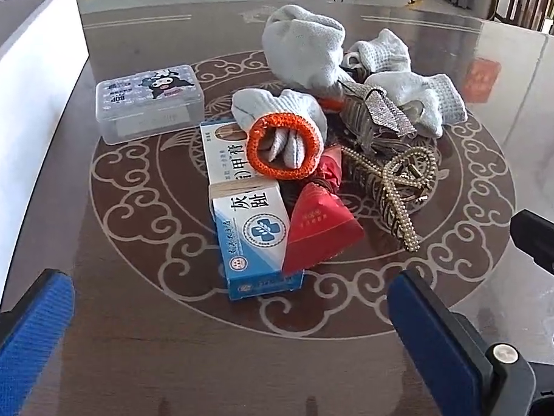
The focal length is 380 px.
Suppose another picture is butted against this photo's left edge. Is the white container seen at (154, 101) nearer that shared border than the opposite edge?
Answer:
yes
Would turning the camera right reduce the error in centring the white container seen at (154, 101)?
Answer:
no
